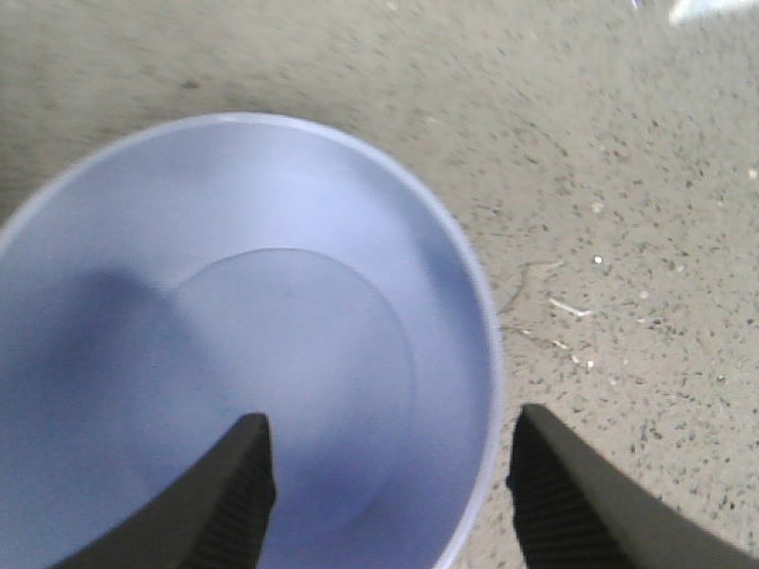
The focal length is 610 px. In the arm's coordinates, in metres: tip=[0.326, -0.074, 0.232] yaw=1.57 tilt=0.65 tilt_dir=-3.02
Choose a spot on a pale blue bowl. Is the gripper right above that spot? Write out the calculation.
Pale blue bowl: at (230, 352)
Going straight down, the gripper lands at: (423, 459)
Error right in the image ~ -0.070 m
Error up in the image ~ 0.040 m
Image right, in the arm's axes = (cos(yaw), sin(yaw)) = (cos(1.57), sin(1.57)) = (0.001, 1.000)
Image up, in the arm's axes = (-sin(yaw), cos(yaw)) = (-1.000, 0.001)
Move = error right * image right + error up * image up = -0.070 * (0.001, 1.000) + 0.040 * (-1.000, 0.001) = (-0.040, -0.070) m
New position = tip + move = (0.326, -0.074) + (-0.040, -0.070) = (0.286, -0.144) m
Length of the move = sqrt((-0.040)**2 + (-0.070)**2) = 0.081 m
Lined up (within 0.02 m)? 0.081 >= 0.02, so no
